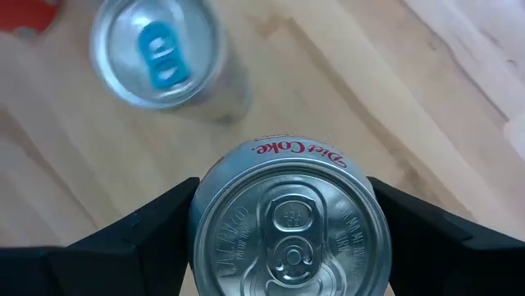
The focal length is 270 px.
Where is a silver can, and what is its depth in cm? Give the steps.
Position in the image: (290, 237)
Edge pixels: (190, 215), (383, 215)
Span in pixels = 383 - 190 = 193 px
Real span ≈ 5.7 cm
Depth = focal length × real span / span in pixels = 270 × 5.7 / 193 = 8.0 cm
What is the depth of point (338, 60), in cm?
27.7
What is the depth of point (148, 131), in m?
0.29
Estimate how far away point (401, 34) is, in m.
0.27
